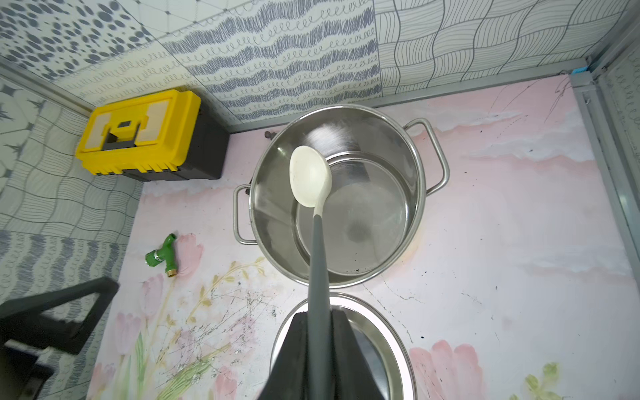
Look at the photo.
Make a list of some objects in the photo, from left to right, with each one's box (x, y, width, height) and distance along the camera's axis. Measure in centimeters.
yellow and black toolbox: [76, 89, 153, 92], 48.2 cm
green plastic nozzle: [145, 233, 33, 44], 59.2 cm
stainless steel pot: [233, 105, 216, 183], 46.3 cm
metal pot lid: [270, 293, 146, 107], 38.1 cm

